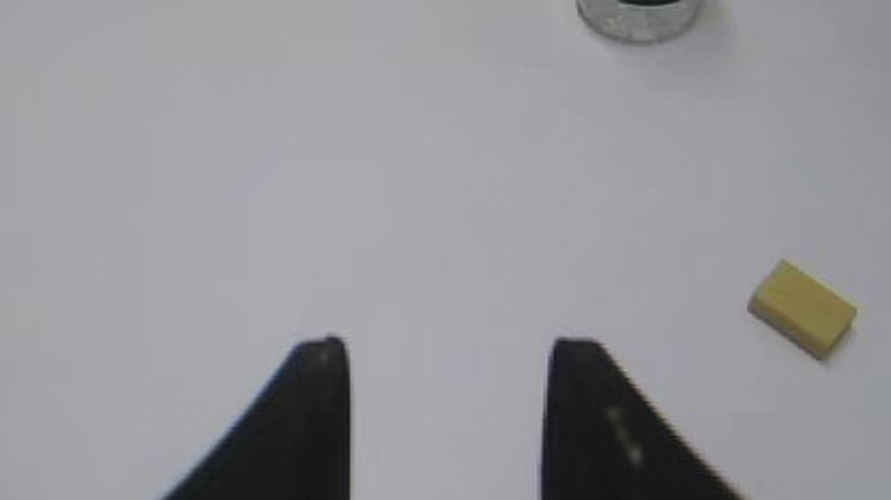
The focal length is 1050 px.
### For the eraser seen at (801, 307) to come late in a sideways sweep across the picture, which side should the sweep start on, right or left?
Left

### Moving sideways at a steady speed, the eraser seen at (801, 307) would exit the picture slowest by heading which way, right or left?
Left

